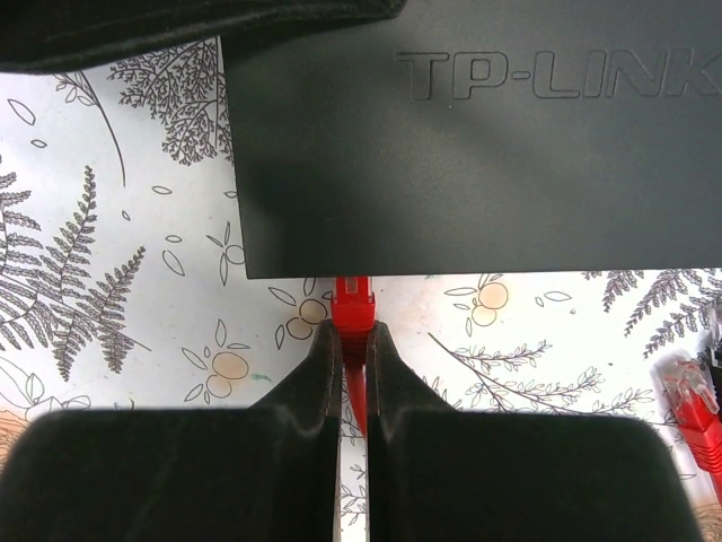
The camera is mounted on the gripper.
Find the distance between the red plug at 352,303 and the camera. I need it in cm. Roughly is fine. 13 cm.
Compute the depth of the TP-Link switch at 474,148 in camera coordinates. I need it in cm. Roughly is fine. 11 cm.
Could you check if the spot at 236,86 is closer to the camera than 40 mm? No.
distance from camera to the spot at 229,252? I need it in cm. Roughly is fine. 14 cm.
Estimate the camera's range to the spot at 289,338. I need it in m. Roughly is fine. 0.15 m.
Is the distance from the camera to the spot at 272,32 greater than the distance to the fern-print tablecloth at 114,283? No.
